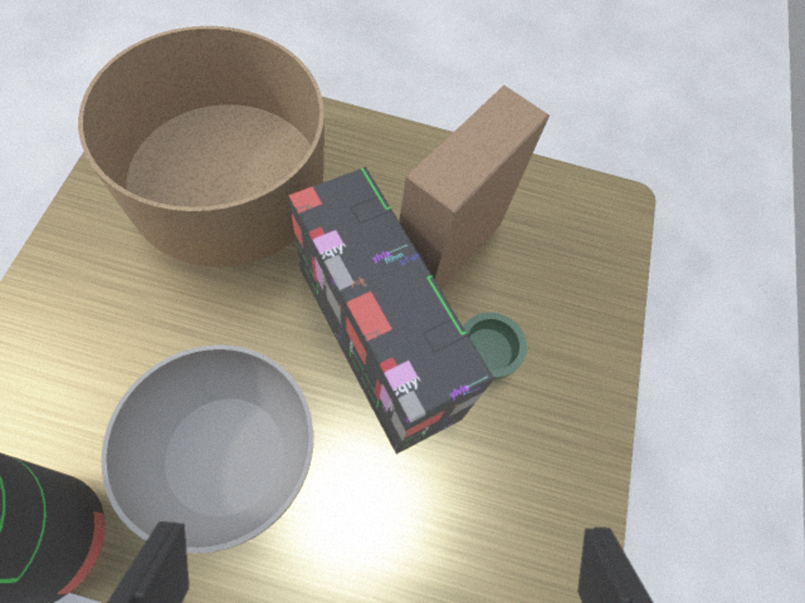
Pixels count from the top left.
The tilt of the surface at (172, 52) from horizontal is 88°.
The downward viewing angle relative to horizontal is 65°.
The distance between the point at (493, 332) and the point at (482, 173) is 3.8 inches.
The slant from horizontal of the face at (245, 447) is 0°.
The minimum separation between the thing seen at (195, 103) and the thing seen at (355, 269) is 0.5 inches.
